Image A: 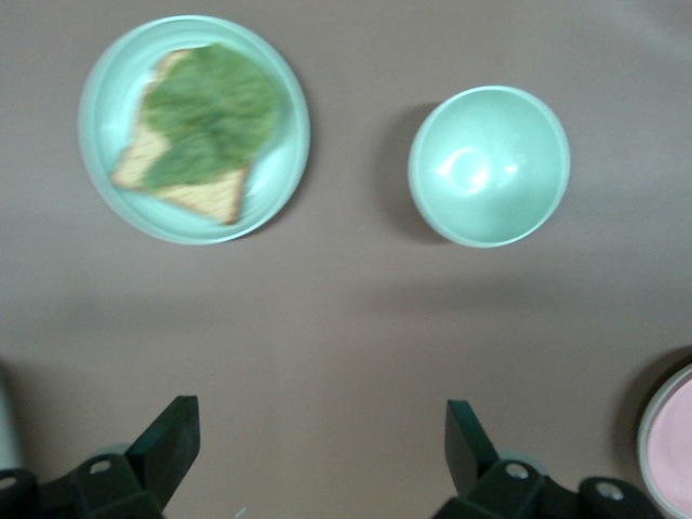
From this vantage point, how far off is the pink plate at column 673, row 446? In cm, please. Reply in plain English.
The camera is 44.6 centimeters from the pink plate at column 673, row 446.
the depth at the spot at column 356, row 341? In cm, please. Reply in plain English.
Roughly 43.3 centimeters from the viewpoint.
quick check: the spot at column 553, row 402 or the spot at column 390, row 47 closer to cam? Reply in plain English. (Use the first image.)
The spot at column 390, row 47.
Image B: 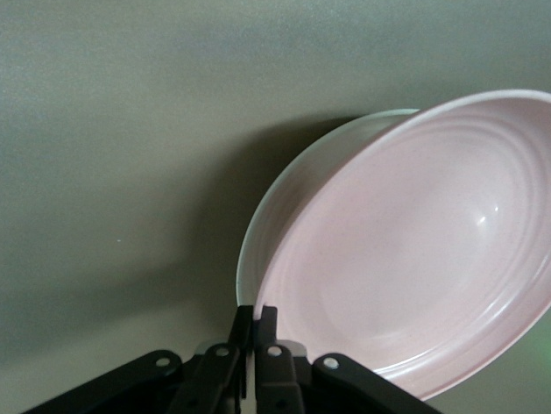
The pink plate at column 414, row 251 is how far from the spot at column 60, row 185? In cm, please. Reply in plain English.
Roughly 19.8 centimeters.
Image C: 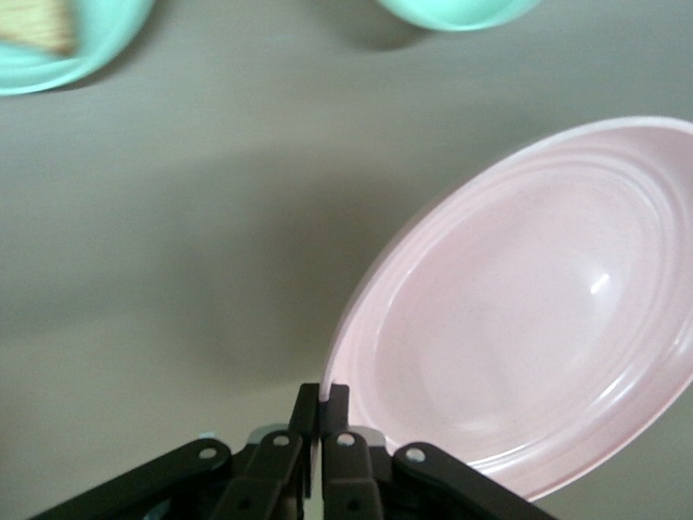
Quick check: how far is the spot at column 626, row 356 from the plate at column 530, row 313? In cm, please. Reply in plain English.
Just about 6.8 centimeters.
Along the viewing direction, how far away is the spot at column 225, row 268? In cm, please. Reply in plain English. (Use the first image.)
Estimated at 41.8 centimeters.
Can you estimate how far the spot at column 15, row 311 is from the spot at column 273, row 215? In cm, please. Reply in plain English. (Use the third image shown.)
It comes to 20.2 centimeters.
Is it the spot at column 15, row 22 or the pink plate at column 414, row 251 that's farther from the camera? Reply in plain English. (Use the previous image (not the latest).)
The pink plate at column 414, row 251 sits farther back.
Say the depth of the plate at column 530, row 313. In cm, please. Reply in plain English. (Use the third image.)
The camera is 18.8 centimeters from the plate at column 530, row 313.
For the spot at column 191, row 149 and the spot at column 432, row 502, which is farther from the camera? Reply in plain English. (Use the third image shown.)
The spot at column 191, row 149 is further.
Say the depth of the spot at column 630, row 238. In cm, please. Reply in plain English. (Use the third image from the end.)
I'd estimate 42.3 centimeters.
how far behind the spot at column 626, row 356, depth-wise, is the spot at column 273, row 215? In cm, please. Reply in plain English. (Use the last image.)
10.9 centimeters farther.
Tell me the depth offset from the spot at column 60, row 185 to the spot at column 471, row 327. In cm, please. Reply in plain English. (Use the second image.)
It's 5.5 centimeters farther away.
